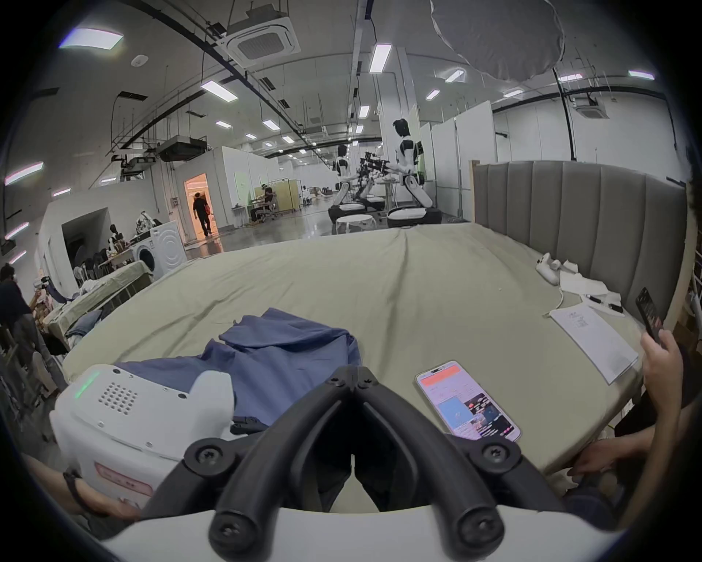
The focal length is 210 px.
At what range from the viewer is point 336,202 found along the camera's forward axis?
155.51 inches

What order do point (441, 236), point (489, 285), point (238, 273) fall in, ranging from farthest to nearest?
point (441, 236), point (238, 273), point (489, 285)

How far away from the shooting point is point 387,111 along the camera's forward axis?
15.364 ft

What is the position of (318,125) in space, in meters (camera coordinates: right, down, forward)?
(-1.289, -6.225, 6.771)

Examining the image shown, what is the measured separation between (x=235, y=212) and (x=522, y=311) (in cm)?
799.1

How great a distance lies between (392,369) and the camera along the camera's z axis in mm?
278

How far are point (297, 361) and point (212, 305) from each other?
39.9cm

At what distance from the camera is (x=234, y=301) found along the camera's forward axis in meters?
0.532

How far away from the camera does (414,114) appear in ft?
9.090

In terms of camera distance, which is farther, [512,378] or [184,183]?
[184,183]

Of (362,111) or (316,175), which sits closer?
(362,111)

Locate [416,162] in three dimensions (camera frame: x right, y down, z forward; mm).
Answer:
(809, -1465, 2215)

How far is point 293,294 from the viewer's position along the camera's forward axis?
0.531 m

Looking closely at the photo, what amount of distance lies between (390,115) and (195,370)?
6.818m

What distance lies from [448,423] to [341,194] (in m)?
4.117

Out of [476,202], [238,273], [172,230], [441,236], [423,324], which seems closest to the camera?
[423,324]

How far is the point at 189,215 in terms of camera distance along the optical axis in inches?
237.56

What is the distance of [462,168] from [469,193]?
449 millimetres

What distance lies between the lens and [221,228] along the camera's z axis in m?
6.537

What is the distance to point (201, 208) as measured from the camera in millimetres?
6099

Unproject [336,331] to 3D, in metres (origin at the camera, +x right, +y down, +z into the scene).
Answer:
(-0.023, 0.082, 0.334)

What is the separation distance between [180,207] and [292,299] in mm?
8783

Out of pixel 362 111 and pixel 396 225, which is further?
pixel 362 111
